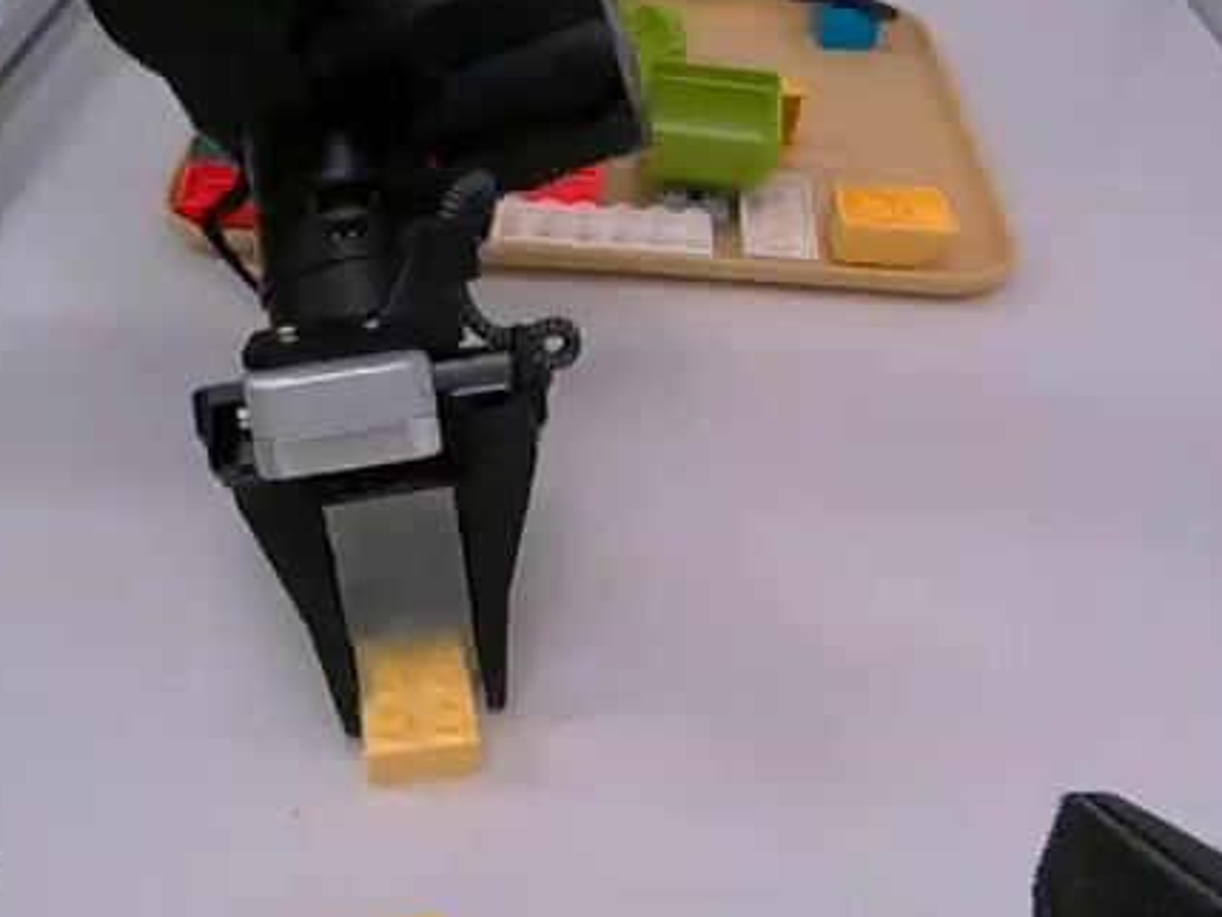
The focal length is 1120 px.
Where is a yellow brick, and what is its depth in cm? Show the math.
Position in the image: (893, 226)
Endpoints: (827, 226), (955, 226)
Span in the image = 955 - 827 = 128 px
Real span ≈ 5.3 cm
Distance from the camera = focal length × real span / span in the image = 1120 × 5.3 / 128 = 46.4 cm
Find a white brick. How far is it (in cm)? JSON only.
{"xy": [605, 232], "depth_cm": 48.5}
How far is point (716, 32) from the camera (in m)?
0.643
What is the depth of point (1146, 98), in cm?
61.0
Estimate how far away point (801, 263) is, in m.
0.475
